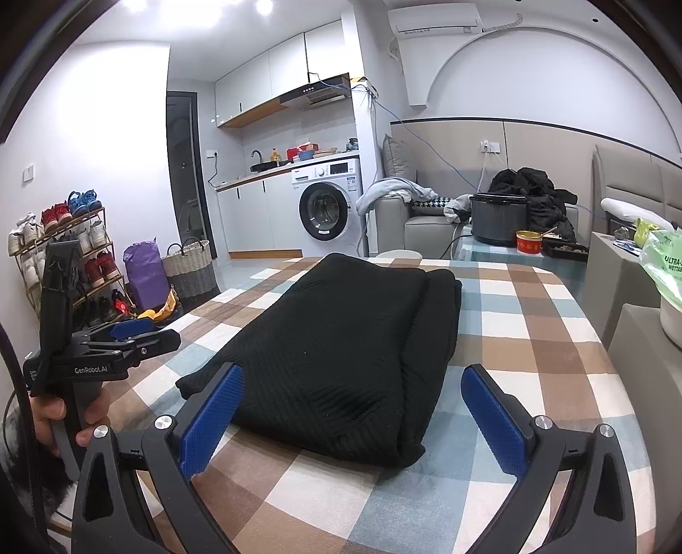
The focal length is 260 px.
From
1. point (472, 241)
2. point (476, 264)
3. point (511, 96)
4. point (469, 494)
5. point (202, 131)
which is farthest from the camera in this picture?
point (202, 131)

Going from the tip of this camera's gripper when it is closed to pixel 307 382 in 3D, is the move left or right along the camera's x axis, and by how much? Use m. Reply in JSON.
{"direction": "left", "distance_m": 0.042}

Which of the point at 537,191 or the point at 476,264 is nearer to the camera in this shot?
the point at 476,264

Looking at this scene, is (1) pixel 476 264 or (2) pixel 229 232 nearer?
(1) pixel 476 264

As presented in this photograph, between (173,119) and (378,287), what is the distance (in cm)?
368.5

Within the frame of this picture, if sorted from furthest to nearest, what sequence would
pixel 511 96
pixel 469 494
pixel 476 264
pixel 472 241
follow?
pixel 511 96
pixel 472 241
pixel 476 264
pixel 469 494

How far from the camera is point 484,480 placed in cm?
13.3

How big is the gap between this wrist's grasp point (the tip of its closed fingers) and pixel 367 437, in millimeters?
59

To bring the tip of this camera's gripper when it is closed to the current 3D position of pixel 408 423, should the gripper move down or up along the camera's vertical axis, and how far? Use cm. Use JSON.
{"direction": "down", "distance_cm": 5.3}

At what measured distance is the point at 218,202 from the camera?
2644 millimetres

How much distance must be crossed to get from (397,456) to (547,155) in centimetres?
261.3

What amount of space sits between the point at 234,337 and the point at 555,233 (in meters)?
1.296

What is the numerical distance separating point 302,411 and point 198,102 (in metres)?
3.483

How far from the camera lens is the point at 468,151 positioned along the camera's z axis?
1896 millimetres

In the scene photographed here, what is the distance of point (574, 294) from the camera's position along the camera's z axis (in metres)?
0.706

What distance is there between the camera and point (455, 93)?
172.6 centimetres

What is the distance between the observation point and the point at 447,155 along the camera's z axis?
197.8 centimetres

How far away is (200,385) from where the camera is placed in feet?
0.744

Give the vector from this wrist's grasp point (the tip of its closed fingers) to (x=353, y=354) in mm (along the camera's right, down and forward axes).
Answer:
(-2, 19, 124)

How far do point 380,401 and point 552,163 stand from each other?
101.65 inches

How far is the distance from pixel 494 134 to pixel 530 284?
2.149 m

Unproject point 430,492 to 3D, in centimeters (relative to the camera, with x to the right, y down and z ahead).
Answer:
(5.1, 13.0, 13.5)

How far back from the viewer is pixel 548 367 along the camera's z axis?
8.59 inches

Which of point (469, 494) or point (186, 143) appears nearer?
point (469, 494)

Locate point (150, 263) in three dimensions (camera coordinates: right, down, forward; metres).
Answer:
(-1.272, -0.211, 1.273)

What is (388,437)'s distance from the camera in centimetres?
14.9

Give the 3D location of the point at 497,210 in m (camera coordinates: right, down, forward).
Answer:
(0.577, -0.351, 0.915)
